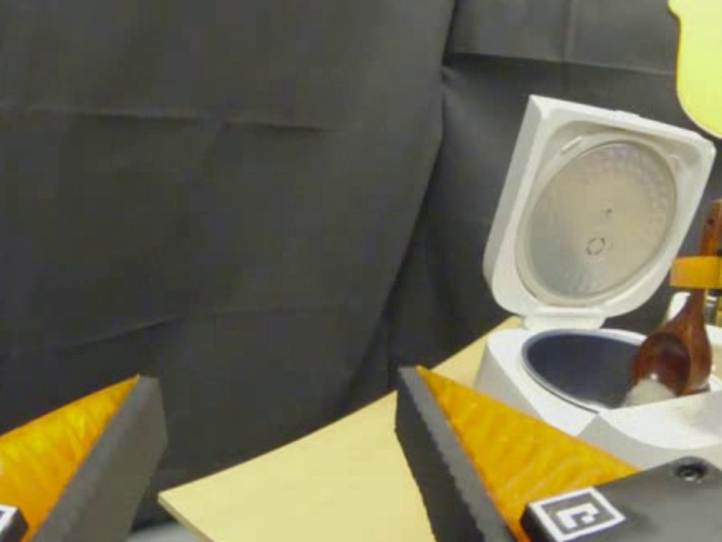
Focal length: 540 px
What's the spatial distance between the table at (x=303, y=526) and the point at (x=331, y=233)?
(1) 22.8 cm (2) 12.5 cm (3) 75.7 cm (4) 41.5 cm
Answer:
3
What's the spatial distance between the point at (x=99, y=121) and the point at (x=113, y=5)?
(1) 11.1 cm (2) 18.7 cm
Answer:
2
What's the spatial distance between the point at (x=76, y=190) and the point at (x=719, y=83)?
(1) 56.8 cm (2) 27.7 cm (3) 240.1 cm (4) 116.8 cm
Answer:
4
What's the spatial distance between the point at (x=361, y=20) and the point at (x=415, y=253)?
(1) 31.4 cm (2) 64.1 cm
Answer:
2
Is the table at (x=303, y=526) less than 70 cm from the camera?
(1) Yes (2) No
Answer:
1
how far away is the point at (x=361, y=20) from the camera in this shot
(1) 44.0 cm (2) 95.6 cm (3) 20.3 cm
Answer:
2
